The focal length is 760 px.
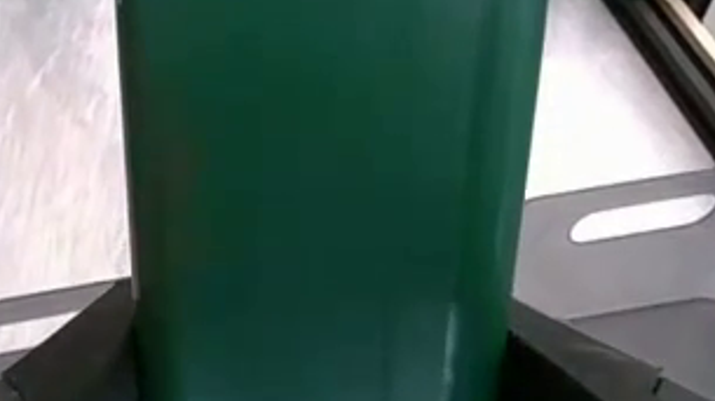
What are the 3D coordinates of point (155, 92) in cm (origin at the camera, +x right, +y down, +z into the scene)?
(-2.1, -1.1, 7.6)

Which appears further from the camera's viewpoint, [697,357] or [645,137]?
[645,137]

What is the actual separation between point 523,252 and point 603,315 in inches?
2.91

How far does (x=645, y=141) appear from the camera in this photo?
425mm

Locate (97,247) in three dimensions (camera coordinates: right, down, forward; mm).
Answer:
(-131, 24, 364)

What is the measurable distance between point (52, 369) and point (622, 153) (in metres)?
0.386

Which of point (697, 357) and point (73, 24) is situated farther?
point (73, 24)

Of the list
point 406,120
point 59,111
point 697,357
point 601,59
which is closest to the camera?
point 406,120

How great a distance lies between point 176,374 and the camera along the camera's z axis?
85 mm

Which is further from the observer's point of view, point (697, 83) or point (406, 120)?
point (697, 83)

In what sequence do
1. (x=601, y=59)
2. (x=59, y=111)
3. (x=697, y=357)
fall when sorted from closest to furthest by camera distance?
(x=697, y=357)
(x=59, y=111)
(x=601, y=59)

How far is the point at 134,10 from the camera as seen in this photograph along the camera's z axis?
0.240ft

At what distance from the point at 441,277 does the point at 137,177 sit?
3.5 centimetres

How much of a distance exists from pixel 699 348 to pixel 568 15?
0.229m

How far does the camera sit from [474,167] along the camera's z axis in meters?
0.082

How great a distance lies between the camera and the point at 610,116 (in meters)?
0.436

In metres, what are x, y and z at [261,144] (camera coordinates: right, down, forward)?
(-0.010, -0.006, 0.079)

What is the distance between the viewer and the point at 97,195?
1.262 feet

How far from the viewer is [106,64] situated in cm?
45.0

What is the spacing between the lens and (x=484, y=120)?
81mm

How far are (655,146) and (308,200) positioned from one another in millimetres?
378

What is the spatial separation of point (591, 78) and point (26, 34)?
349 mm

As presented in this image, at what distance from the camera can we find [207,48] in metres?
0.075
